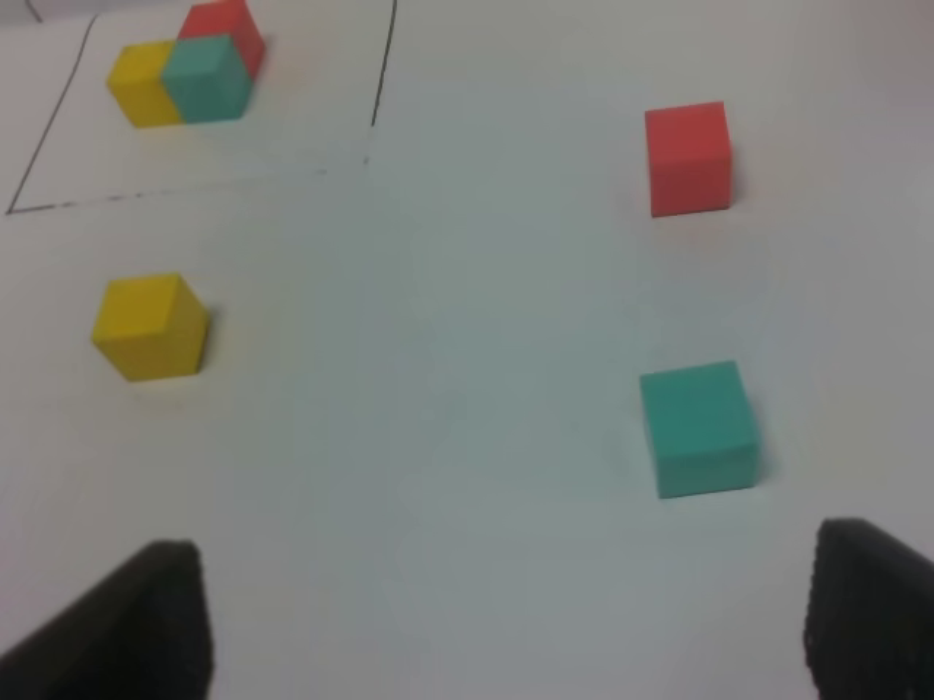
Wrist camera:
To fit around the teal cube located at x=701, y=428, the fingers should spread 4.3 centimetres.
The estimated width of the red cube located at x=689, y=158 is 4.1 centimetres.
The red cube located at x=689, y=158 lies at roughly 44.6 centimetres from the camera.
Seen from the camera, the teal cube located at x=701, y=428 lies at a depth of 36.0 centimetres.
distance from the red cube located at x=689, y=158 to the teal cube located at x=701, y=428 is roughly 15.6 centimetres
